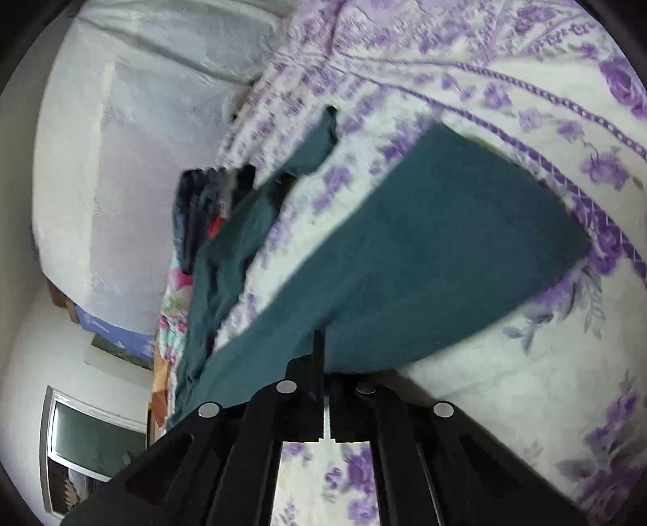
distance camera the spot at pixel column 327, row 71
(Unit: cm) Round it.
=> 29cm
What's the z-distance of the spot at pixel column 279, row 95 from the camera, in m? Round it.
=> 0.45m
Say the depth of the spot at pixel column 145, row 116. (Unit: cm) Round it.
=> 52cm
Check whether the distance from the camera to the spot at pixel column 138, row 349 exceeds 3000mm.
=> No
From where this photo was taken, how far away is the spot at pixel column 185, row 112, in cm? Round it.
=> 55cm
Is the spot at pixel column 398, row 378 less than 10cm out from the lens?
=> Yes
